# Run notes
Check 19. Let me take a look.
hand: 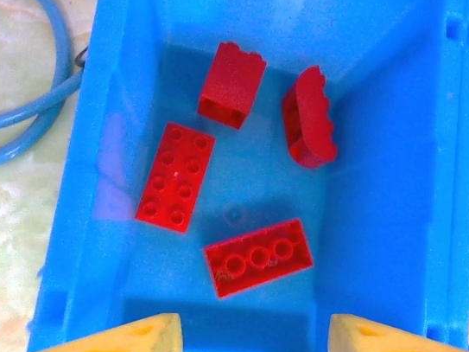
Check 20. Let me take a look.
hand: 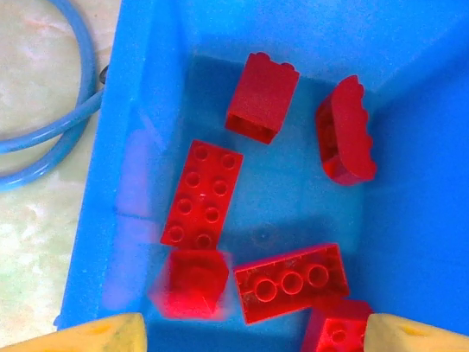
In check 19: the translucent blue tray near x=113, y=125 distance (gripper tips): 9 cm
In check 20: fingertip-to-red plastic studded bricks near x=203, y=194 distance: 11 cm
